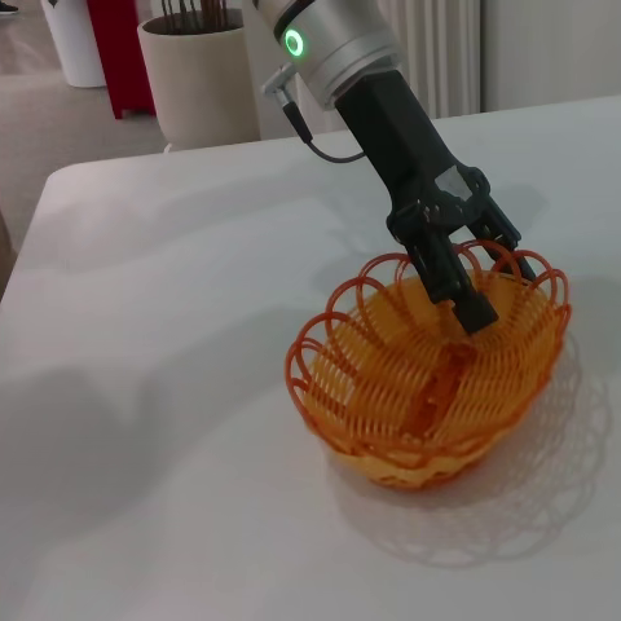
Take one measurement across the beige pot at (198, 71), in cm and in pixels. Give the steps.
Actual span ≈ 26.9 cm
Edges: (152, 87), (249, 72)
Apparent span = √((249 - 152)² + (87 - 72)²) = 98 px
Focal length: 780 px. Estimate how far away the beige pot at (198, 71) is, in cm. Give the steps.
Distance = focal length × actual span / apparent span = 780 × 26.9 / 98 = 214.1 cm
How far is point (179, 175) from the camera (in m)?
0.684
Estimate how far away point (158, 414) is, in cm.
40.2
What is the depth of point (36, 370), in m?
0.439
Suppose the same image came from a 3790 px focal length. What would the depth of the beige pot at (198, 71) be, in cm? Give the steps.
Distance = focal length × actual span / apparent span = 3790 × 26.9 / 98 = 1040.3 cm
